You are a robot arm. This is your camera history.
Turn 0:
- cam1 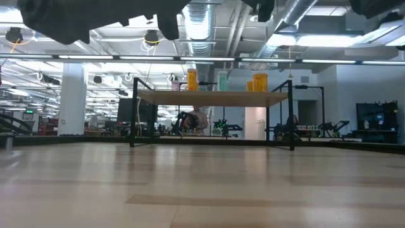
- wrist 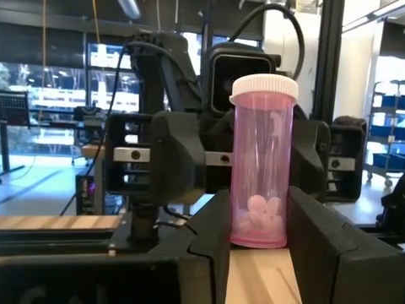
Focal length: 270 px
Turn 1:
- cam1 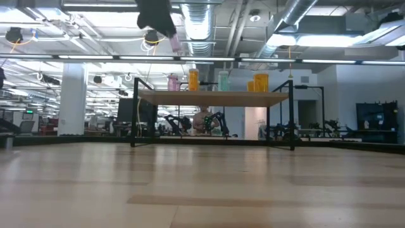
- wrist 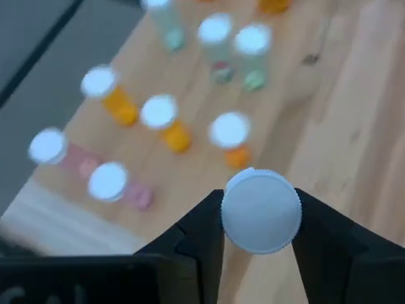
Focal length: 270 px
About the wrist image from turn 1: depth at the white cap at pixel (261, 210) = 9 centimetres.
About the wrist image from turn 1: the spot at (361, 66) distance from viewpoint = 43 centimetres.
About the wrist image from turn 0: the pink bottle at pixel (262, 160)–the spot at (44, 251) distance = 59 centimetres.
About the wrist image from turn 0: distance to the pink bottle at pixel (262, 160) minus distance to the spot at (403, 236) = -52 centimetres.
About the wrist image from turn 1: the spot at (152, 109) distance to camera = 22 centimetres.
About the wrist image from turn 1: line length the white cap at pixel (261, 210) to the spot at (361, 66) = 45 centimetres.
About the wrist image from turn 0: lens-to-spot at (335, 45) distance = 53 centimetres.
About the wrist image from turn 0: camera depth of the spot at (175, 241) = 7 centimetres.
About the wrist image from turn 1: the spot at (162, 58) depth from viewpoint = 31 centimetres.
